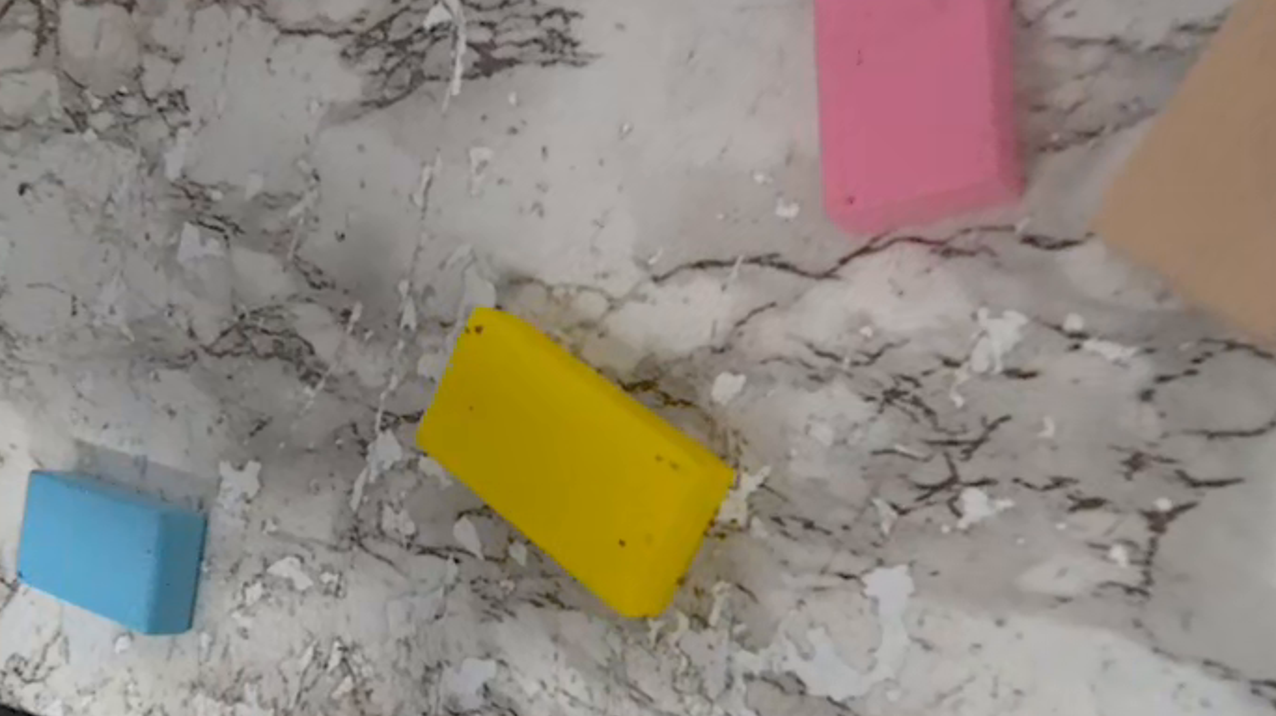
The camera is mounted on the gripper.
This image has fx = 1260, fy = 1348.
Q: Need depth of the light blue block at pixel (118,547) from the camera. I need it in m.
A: 0.314 m
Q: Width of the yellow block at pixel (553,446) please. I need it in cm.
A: 3.2 cm
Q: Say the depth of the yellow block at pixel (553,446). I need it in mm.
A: 238 mm
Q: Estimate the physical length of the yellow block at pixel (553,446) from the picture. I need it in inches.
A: 2.4 in
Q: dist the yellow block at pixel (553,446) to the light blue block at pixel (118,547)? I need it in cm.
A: 13.2 cm
